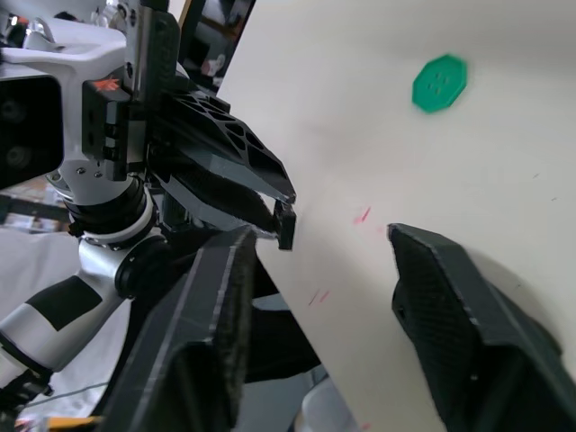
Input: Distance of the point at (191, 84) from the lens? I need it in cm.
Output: Roughly 16.6 cm
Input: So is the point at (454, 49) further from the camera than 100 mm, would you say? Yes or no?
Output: Yes
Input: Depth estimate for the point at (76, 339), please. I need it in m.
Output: Roughly 0.303 m
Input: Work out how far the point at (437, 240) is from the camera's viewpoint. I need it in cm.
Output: Roughly 8.0 cm
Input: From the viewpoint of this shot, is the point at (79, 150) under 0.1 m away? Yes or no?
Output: No
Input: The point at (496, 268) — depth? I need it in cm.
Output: Roughly 21.0 cm
